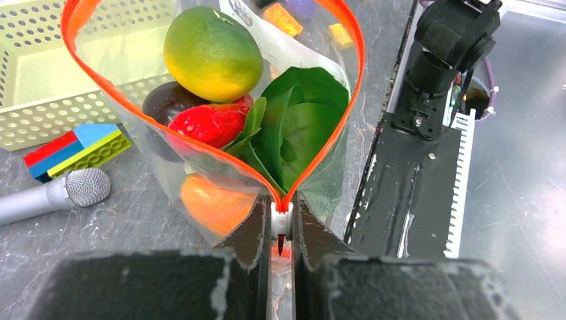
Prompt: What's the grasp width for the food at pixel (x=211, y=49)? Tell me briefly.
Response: Best guess: 6.9 cm.

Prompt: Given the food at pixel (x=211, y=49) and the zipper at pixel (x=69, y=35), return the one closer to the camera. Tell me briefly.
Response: The zipper sits closer.

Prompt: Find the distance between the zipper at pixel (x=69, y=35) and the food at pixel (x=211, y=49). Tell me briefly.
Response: Estimated: 7.5 cm.

